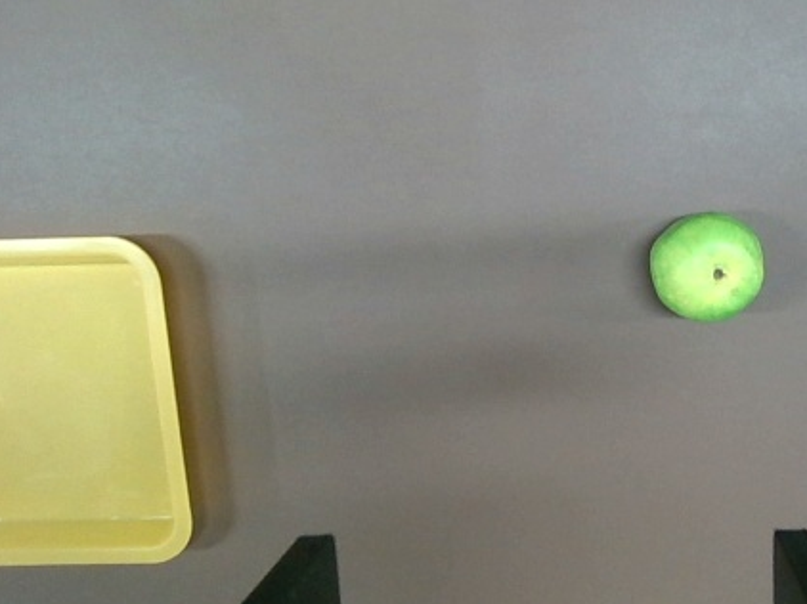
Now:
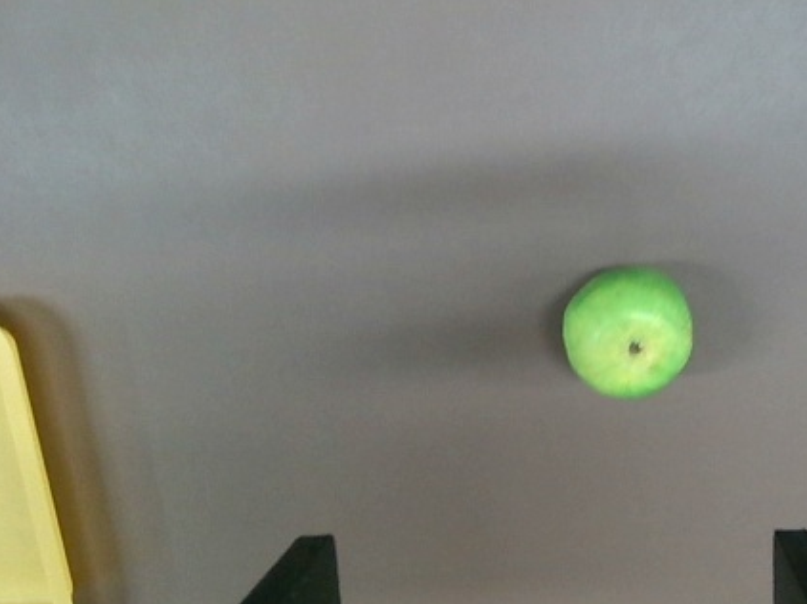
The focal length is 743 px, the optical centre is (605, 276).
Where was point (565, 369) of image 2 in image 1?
[645, 306]
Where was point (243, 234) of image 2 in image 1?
[366, 181]
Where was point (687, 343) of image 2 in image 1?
[761, 273]
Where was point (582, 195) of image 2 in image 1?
[666, 151]
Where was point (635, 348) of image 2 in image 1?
[719, 273]
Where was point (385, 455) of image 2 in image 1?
[479, 384]
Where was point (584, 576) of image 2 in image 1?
[653, 497]
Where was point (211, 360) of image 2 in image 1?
[328, 295]
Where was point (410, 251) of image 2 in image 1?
[513, 198]
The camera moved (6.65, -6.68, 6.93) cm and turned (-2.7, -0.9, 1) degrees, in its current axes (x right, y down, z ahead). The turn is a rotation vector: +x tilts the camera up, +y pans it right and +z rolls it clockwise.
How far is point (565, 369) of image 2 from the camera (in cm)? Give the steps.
In image 1: (645, 306)
Lens distortion: small
Corrected for the turn = (645, 306) rotated by (2.7, 0.9, -1) degrees = (657, 270)
Parallax in y = 270 - 369 = -99 px
Pixels from centre = 270 - 276 = -6 px
Depth = (focal length * move down - pixels from centre * move ahead) / parallax = (743 * (-6.68) - (-6) * 6.93) / (-99) = (-4963.24 - (-41.58)) / (-99) = -4921.66 / (-99) = 49.7 cm
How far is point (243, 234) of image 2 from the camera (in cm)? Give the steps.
In image 1: (366, 181)
Lens distortion: small
Corrected for the turn = (366, 181) rotated by (2.7, 0.9, -1) degrees = (375, 150)
Parallax in x = 375 - 243 = 132 px
Pixels from centre = 375 - 605 = -230 px
Depth = (focal length * move right - pixels from centre * move ahead) / parallax = (743 * 6.65 - (-230) * 6.93) / 132 = (4940.95 - (-1593.9)) / 132 = 6534.85 / 132 = 49.5 cm
